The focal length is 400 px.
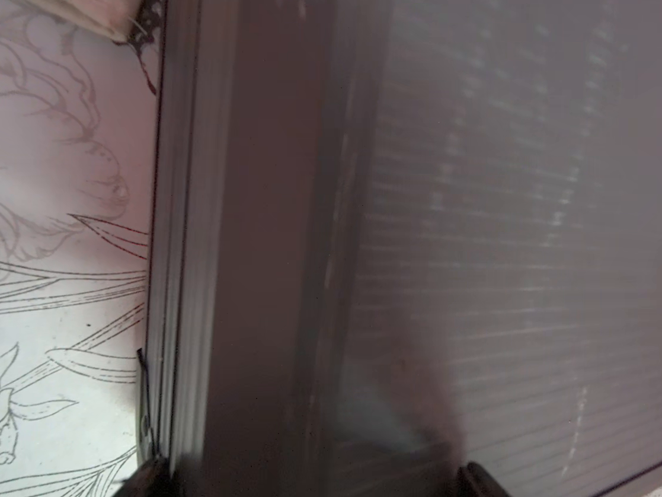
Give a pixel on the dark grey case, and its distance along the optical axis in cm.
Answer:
[566,187], 9.5 cm

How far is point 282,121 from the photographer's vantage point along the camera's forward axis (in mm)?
62

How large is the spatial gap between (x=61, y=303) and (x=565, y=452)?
6.45 inches

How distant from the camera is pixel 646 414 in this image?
0.457 ft

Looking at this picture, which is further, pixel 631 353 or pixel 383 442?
pixel 631 353

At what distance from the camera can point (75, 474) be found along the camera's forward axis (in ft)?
0.46

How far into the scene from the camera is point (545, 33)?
0.274 ft

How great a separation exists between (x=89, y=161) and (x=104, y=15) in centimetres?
4.2

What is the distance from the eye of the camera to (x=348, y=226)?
7.0cm

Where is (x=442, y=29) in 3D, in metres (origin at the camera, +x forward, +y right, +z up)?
(0.071, 0.019, 0.035)

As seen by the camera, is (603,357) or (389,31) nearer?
(389,31)

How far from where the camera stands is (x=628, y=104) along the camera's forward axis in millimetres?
102

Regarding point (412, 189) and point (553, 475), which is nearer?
point (412, 189)

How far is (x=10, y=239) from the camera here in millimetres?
121

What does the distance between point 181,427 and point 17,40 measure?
0.12 meters

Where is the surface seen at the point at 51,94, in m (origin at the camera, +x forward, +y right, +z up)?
(0.121, -0.087, 0.045)

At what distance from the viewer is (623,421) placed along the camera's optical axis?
0.13 m

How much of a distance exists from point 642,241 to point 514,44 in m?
0.07
